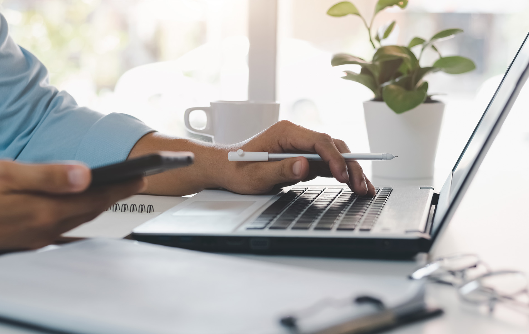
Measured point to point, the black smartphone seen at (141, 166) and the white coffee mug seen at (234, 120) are 43.9 centimetres apart.
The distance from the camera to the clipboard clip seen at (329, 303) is 41.4 centimetres.
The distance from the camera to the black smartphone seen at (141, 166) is 46.0 centimetres.
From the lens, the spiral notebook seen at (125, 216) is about 67.3 centimetres away.
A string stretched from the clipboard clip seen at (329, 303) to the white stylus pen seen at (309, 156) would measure 29.5 centimetres.
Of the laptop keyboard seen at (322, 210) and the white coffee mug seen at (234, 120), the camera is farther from the white coffee mug.
